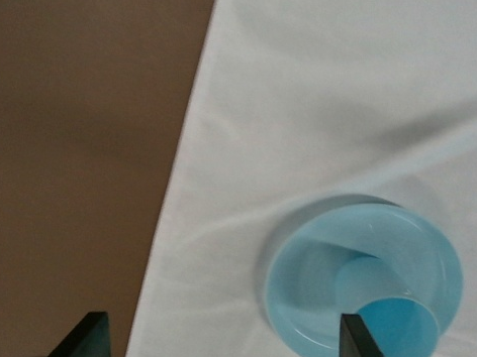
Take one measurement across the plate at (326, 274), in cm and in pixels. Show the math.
Physical size ≈ 19.1 cm
Edges: (263, 288), (463, 276)
Size in the image = √((463 − 263)² + (288 − 276)²) = 200 px
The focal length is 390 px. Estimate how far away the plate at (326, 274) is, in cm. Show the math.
Depth = focal length × physical size ÷ size in the image = 390 × 19.1 ÷ 200 = 37.2 cm
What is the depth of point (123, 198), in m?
0.368
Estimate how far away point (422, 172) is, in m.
0.347
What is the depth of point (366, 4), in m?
0.306
